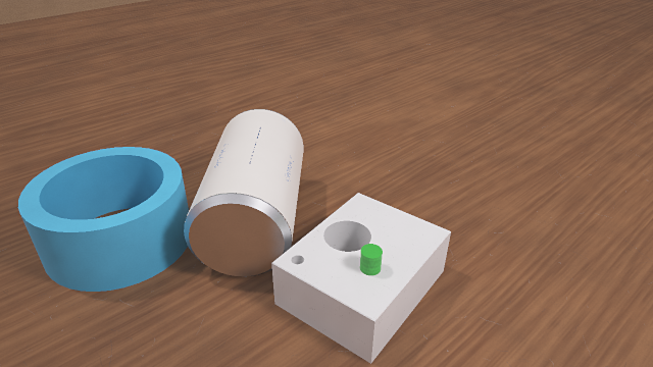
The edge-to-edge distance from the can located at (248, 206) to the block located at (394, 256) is 0.5 cm.
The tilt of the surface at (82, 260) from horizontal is 90°.
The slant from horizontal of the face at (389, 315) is 90°.
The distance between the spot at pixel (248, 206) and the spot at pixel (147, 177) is 11.9 cm.
